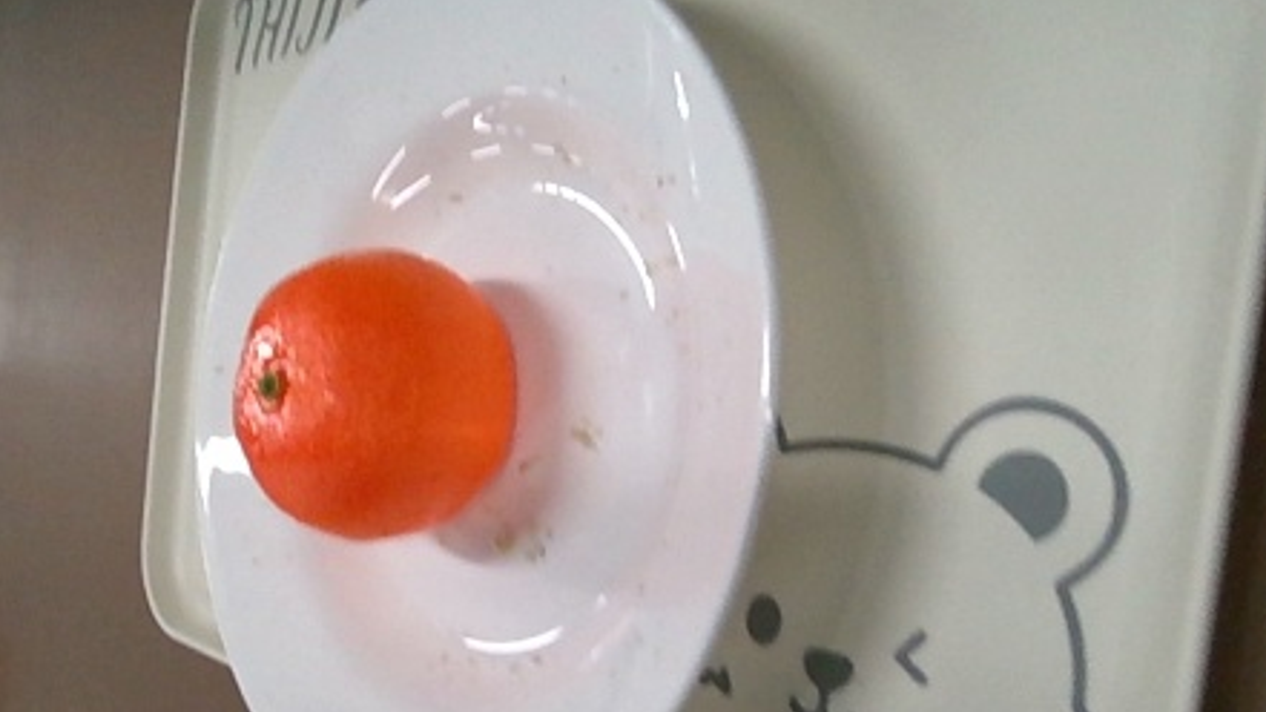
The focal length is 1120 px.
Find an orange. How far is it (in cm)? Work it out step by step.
Pixel: (374, 391)
Edges: (376, 251), (376, 538)
Span in the image = 538 - 251 = 287 px
Real span ≈ 7.1 cm
Distance = focal length · real span / span in the image = 1120 · 7.1 / 287 = 27.7 cm
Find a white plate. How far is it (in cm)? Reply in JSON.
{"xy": [587, 144], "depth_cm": 26.5}
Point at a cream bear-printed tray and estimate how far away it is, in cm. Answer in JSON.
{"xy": [988, 231], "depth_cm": 21.0}
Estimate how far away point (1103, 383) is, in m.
0.194
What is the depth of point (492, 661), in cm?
30.1
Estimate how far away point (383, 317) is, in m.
0.262
